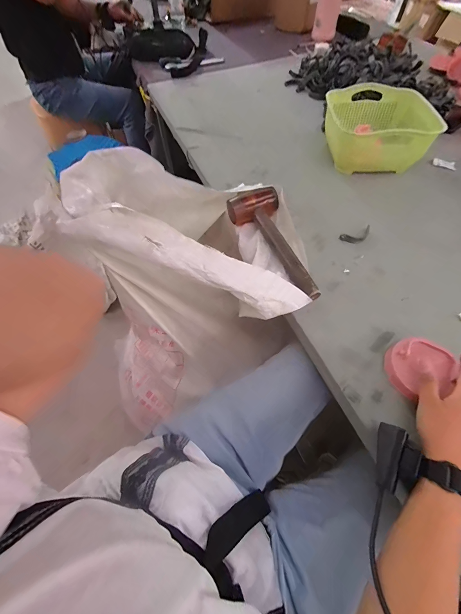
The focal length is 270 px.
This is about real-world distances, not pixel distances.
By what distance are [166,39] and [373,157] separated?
3.970 feet

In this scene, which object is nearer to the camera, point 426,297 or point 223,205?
point 426,297

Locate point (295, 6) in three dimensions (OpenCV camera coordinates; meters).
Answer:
(0.278, -1.290, 1.178)

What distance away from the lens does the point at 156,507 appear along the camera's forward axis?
0.297 m

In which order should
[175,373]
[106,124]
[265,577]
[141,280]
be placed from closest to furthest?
[265,577] → [141,280] → [175,373] → [106,124]

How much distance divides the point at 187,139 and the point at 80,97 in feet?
3.196

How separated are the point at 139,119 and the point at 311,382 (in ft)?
5.037

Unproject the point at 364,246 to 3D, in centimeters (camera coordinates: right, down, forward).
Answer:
(26.3, -12.0, 54.1)

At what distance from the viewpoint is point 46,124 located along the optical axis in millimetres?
1567

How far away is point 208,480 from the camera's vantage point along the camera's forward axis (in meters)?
0.343

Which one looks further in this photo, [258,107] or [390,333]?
[258,107]

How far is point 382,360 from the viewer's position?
412 millimetres

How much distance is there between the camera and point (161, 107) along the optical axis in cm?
98.8

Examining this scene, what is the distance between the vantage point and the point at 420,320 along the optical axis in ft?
1.479

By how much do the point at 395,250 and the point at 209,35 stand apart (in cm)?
126.6

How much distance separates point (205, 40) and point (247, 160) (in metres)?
0.883

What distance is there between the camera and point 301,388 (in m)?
0.480

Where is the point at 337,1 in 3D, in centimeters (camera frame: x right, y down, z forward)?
(40.8, -116.9, 104.9)

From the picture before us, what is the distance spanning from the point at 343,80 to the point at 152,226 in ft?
2.775

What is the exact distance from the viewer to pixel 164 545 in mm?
209

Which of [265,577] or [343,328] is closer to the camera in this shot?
[265,577]

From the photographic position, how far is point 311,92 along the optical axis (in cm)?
93.1

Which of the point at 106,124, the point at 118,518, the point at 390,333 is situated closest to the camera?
the point at 118,518
